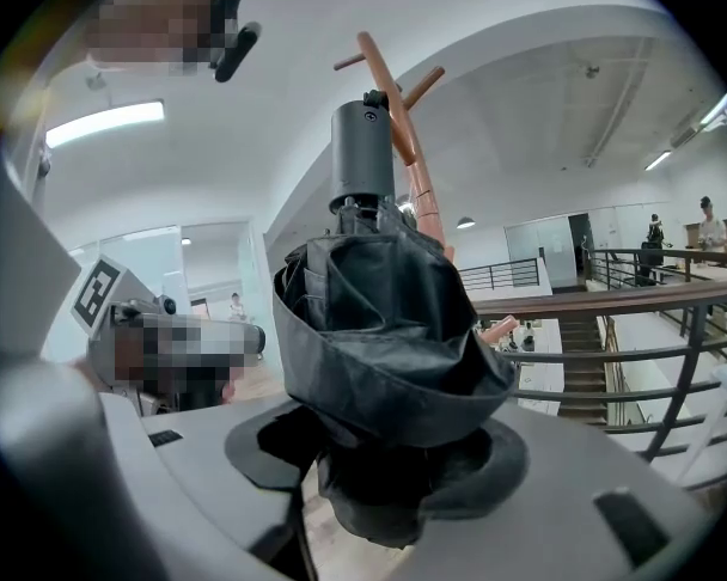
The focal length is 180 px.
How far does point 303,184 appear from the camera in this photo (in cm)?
153.1

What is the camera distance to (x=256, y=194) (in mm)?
2256

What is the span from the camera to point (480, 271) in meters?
5.172

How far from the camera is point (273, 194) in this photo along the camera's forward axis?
6.629ft

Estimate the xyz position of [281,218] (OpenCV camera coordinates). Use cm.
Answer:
(-102.7, -90.3, 208.4)

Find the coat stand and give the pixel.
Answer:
(397, 98)

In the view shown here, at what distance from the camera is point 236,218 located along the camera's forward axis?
6.948 ft

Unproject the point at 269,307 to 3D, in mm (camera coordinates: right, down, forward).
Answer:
(-1323, 238, 2393)

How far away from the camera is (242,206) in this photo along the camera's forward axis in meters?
2.161

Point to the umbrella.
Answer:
(384, 311)

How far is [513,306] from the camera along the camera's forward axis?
57.5cm

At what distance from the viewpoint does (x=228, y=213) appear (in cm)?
205.1
